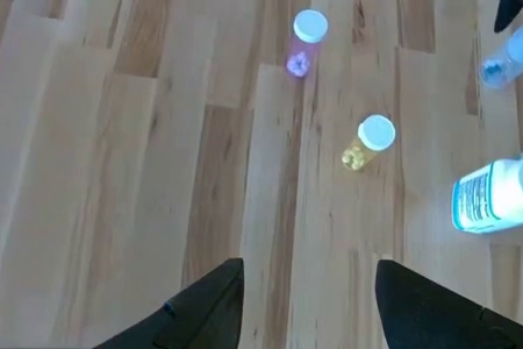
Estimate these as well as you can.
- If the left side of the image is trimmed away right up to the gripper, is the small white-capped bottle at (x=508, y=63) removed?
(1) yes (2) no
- (2) no
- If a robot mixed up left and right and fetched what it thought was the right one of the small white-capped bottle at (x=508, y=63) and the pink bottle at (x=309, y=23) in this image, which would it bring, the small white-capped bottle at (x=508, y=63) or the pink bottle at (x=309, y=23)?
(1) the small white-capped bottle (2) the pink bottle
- (2) the pink bottle
